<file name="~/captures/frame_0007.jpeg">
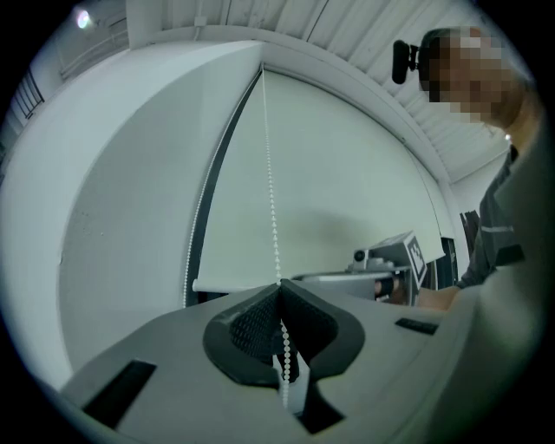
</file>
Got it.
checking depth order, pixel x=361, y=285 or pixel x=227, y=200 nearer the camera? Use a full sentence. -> When pixel x=361, y=285 and pixel x=227, y=200 are compared by distance to the camera, the closer is pixel x=361, y=285.
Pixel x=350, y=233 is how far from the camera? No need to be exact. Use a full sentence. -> Along the camera's viewing axis, pixel x=350, y=233 is 13 in out.
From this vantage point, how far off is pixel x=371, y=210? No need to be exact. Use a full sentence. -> The estimated depth of pixel x=371, y=210 from the camera is 16 in.
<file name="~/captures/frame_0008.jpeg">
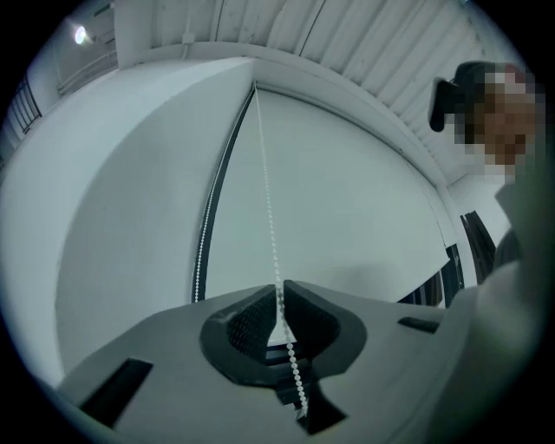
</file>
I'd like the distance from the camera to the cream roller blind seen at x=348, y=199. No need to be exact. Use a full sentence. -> The distance between the camera and the cream roller blind seen at x=348, y=199 comes out to 16 in.
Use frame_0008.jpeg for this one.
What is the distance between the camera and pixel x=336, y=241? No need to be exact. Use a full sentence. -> The camera is separated from pixel x=336, y=241 by 12 in.
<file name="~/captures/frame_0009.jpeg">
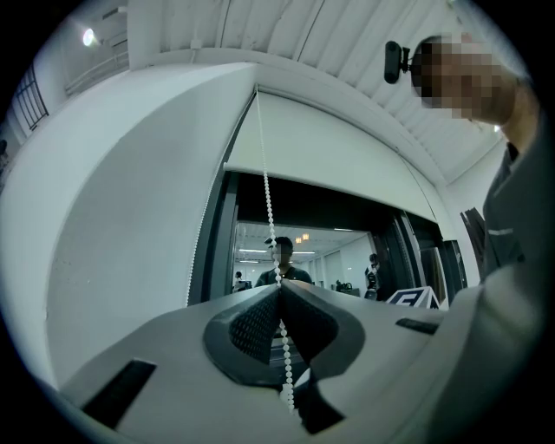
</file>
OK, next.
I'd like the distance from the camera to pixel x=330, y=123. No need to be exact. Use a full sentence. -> The distance from the camera to pixel x=330, y=123 is 31 in.
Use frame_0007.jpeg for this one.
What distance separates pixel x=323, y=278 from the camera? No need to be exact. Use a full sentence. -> The depth of pixel x=323, y=278 is 4 in.
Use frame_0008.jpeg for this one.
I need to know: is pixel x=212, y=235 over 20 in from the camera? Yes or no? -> no
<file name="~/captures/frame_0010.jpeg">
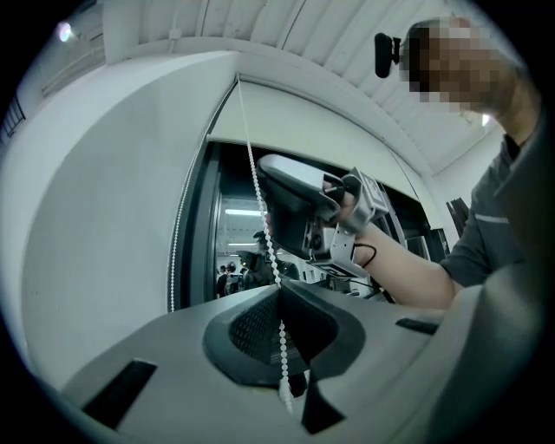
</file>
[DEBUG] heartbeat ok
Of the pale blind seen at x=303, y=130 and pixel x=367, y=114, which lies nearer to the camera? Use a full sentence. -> Between the pale blind seen at x=303, y=130 and pixel x=367, y=114, the one closer to the camera is the pale blind seen at x=303, y=130.
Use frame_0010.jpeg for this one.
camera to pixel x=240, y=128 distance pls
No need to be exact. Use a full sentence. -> Pixel x=240, y=128 appears at a camera distance of 16 in.
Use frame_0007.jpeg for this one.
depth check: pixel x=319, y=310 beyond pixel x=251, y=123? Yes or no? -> no
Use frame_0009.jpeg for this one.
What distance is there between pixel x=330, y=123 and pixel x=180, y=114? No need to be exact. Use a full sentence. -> Pixel x=330, y=123 and pixel x=180, y=114 sit about 40 in from each other.
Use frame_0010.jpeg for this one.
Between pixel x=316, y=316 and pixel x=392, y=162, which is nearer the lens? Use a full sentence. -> Measured from the camera, the closer of pixel x=392, y=162 and pixel x=316, y=316 is pixel x=316, y=316.
